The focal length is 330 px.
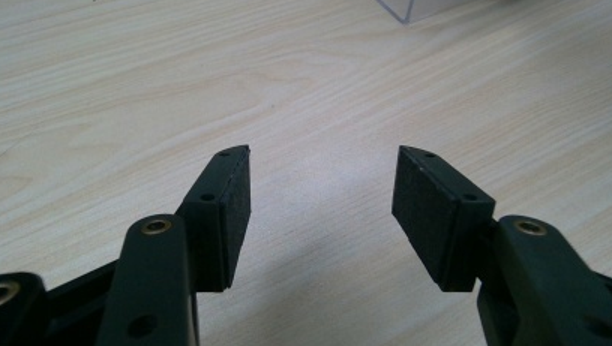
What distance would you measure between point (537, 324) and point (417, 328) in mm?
72

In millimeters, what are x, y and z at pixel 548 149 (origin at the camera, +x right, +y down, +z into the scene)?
(117, -12, 157)

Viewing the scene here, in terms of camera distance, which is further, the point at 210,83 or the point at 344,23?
the point at 344,23

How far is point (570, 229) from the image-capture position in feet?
0.448

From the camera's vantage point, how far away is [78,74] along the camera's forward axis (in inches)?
7.36

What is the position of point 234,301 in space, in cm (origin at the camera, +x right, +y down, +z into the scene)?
(-2.7, 4.9, 12.3)

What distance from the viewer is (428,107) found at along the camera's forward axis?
0.171 m

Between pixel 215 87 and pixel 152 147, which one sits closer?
pixel 152 147

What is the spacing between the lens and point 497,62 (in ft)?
0.618

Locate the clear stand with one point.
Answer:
(414, 5)

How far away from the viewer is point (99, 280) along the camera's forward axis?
0.220 feet

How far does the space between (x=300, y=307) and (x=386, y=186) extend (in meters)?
0.064

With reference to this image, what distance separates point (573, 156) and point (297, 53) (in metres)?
0.152

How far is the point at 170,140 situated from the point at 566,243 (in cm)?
15.7

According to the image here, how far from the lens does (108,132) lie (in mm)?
165

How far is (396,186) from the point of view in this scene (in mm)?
112

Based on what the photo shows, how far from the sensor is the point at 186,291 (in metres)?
0.054

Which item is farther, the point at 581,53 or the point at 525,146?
the point at 581,53
